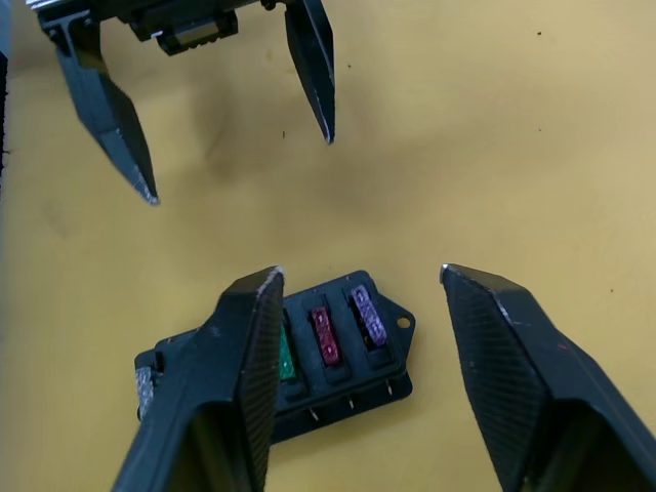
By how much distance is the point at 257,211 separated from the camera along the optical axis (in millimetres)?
189

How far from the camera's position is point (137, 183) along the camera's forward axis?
15.7cm

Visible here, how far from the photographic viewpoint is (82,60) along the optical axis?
0.510ft

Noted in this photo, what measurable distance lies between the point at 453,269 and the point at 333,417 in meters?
0.08

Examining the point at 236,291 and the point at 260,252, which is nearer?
the point at 236,291

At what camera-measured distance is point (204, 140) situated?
0.21 metres

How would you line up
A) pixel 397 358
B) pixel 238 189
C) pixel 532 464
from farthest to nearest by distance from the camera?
pixel 238 189
pixel 397 358
pixel 532 464

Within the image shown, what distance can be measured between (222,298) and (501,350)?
5.1 centimetres

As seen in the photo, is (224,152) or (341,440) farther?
(224,152)

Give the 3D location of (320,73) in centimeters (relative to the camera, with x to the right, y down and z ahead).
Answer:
(-0.3, -7.0, 16.8)

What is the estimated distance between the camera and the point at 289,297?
0.16 m

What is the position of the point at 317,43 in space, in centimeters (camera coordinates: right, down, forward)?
(-0.4, -8.3, 16.8)

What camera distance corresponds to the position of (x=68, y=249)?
193mm

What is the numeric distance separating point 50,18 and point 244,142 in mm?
90

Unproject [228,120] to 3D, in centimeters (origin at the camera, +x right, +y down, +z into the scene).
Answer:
(-5.2, -6.4, 21.1)

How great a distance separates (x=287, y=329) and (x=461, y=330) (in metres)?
0.08

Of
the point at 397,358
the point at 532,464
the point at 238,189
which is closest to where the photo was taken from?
the point at 532,464

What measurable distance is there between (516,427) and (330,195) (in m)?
0.14

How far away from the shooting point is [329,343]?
145 millimetres

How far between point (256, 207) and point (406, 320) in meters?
0.09

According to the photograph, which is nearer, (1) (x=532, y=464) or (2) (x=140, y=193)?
(1) (x=532, y=464)

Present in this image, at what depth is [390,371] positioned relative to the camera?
0.461 feet

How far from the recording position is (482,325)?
0.08m
